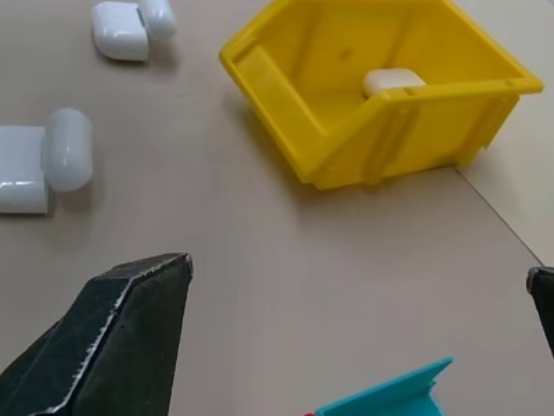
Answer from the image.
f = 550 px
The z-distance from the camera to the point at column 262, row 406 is 21.8 centimetres.
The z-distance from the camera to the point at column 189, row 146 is 32.2 centimetres.
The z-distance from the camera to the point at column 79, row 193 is 28.0 centimetres.
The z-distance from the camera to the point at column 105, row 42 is 35.6 centimetres.
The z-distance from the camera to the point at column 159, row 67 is 37.0 centimetres.
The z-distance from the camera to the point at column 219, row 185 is 30.5 centimetres.
